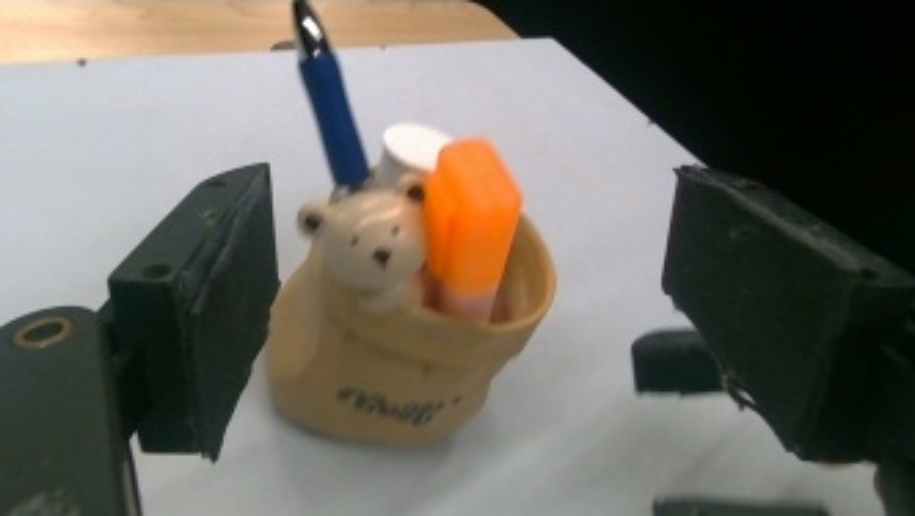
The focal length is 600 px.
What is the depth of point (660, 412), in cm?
27.0
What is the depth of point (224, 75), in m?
0.349
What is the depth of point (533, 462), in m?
0.231
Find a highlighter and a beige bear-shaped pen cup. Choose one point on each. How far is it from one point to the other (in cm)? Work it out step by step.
Highlighter: pixel (472, 202), depth: about 14.4 cm
Beige bear-shaped pen cup: pixel (384, 368), depth: about 17.8 cm
Difference across the image: about 5.5 cm
Depth difference = 17.8 - 14.4 = 3.4 cm
Straight-line distance = sqrt(difference across the image^2 + depth difference^2) = sqrt(5.5^2 + 3.4^2) = 6.5 cm
